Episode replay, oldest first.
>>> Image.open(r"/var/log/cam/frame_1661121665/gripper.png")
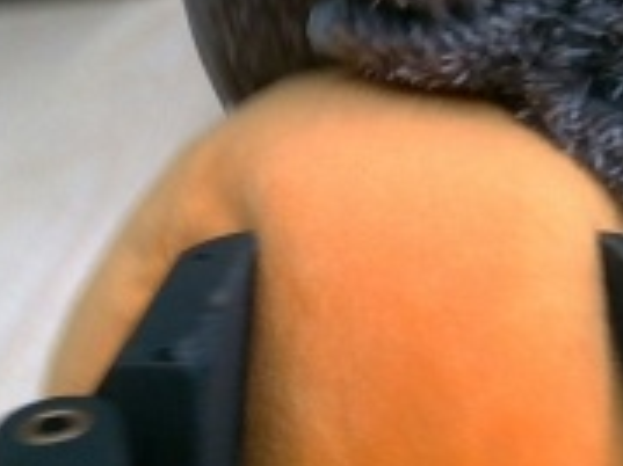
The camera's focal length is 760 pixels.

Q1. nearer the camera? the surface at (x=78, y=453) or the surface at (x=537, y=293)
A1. The surface at (x=78, y=453).

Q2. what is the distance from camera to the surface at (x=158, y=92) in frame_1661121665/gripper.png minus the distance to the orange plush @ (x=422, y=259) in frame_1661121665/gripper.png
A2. 183 mm.

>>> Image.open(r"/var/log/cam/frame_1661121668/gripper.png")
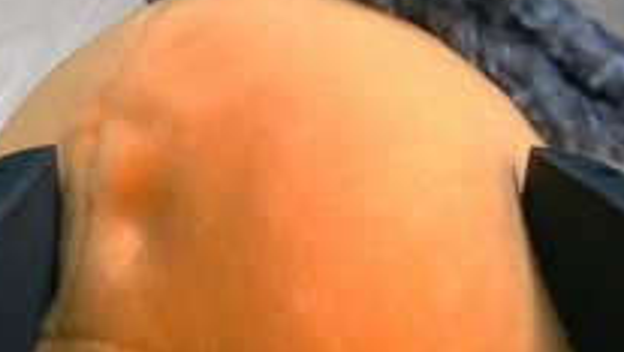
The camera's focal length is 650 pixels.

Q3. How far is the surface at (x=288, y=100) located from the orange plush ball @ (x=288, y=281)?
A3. 24 mm.

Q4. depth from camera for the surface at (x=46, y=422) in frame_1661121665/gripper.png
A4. 66 mm.

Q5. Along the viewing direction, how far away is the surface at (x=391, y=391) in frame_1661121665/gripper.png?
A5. 83 mm.

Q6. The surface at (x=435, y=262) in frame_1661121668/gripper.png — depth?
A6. 83 mm.

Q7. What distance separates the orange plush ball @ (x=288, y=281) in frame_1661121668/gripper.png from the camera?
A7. 79 mm.

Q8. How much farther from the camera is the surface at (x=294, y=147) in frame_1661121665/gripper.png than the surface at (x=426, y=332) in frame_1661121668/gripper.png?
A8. 23 mm.

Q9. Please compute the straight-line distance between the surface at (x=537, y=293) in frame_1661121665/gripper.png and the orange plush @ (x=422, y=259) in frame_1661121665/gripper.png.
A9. 14 mm.

